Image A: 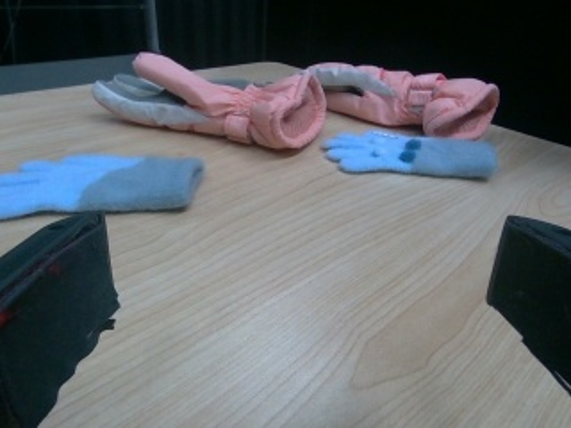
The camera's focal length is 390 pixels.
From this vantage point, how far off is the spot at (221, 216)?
23.8 cm
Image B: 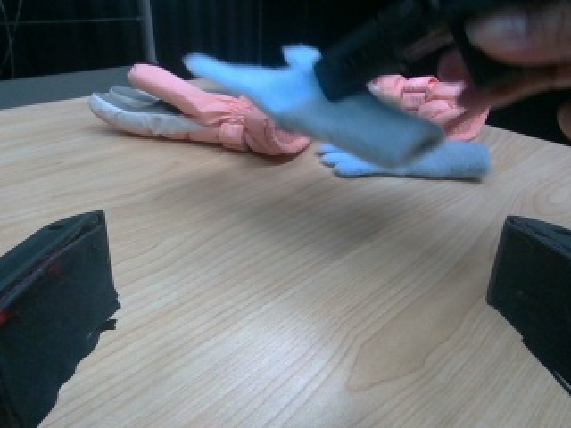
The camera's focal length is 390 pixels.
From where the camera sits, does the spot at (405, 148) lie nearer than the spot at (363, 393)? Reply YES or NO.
NO
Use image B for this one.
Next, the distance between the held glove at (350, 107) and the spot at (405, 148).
3.5 cm
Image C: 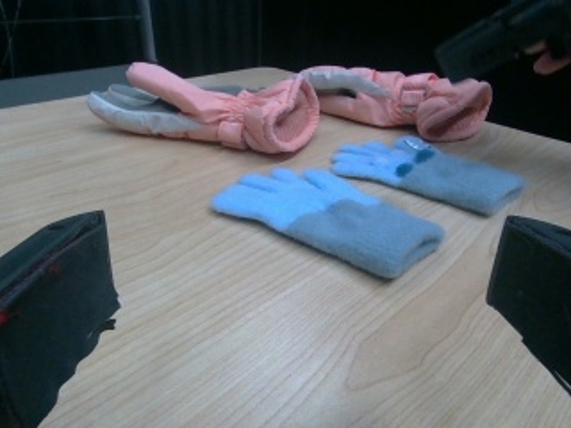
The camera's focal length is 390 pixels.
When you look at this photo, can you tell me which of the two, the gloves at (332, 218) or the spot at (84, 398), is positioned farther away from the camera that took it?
the gloves at (332, 218)
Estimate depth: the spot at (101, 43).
146.3 cm
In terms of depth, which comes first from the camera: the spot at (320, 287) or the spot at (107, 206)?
the spot at (320, 287)
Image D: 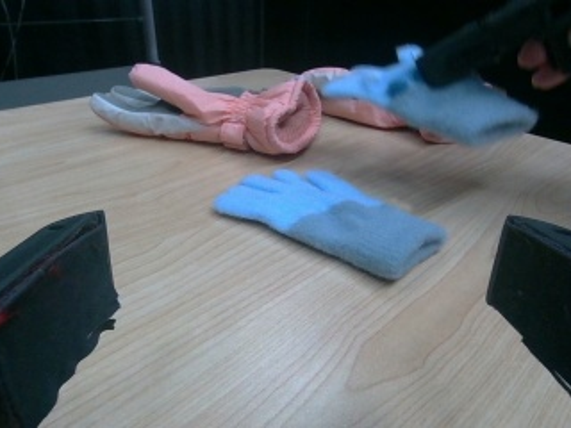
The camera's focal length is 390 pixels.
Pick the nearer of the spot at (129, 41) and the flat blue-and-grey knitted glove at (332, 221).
the flat blue-and-grey knitted glove at (332, 221)
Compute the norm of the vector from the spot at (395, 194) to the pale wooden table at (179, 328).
18.2 cm
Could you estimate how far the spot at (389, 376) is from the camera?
15.3 cm
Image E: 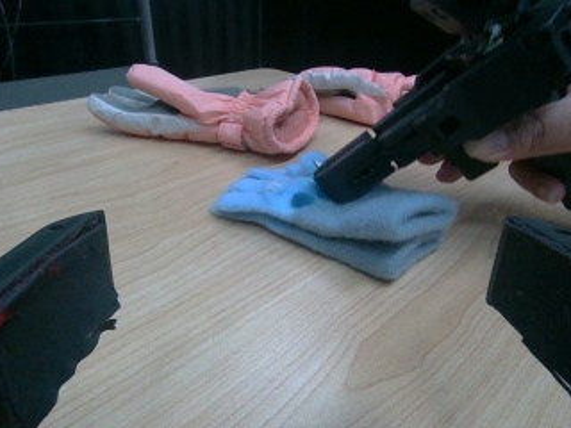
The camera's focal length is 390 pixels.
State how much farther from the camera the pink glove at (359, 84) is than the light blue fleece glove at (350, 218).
18.6 cm
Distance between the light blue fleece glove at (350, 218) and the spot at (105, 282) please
14.2 cm
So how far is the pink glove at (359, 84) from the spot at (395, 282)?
25.2 cm
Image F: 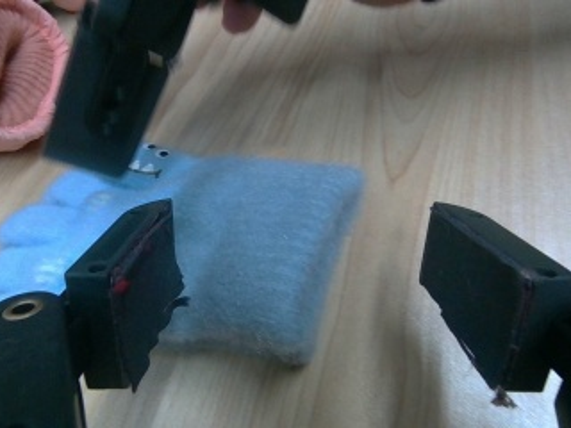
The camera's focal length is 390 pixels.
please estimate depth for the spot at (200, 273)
10.7 cm
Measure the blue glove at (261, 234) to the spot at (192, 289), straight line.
2.9 cm
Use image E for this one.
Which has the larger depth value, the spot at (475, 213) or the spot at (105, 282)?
the spot at (475, 213)
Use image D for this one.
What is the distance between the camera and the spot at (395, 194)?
28.3 cm
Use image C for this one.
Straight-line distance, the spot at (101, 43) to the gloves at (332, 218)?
159.2 cm
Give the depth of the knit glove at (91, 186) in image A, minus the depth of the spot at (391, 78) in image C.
-15.1 cm
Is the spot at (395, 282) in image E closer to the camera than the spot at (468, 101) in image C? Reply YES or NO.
YES
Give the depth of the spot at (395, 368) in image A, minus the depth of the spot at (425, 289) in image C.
-4.1 cm
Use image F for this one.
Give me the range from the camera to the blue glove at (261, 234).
12.1 cm
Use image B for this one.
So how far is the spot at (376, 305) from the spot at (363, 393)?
4.9 cm
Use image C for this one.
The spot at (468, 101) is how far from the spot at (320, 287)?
25.7 cm
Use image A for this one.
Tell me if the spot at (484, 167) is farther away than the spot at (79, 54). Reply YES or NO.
NO
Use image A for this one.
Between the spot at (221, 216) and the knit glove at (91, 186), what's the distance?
8.5 cm
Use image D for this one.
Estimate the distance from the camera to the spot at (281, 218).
23.1 cm
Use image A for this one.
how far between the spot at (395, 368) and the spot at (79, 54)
166.4 cm
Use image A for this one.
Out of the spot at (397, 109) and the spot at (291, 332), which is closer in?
the spot at (291, 332)
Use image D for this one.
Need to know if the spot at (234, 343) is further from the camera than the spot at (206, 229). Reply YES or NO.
NO
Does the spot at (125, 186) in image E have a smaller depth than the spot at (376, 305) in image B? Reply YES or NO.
NO
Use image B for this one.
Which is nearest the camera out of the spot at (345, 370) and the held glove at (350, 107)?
the spot at (345, 370)
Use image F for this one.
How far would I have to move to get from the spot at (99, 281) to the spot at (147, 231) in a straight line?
1.9 cm
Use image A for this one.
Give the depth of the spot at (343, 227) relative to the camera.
23.9 cm
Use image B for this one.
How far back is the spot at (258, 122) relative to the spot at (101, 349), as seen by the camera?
14.8 cm
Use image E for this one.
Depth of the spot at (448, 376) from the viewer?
15.4 cm
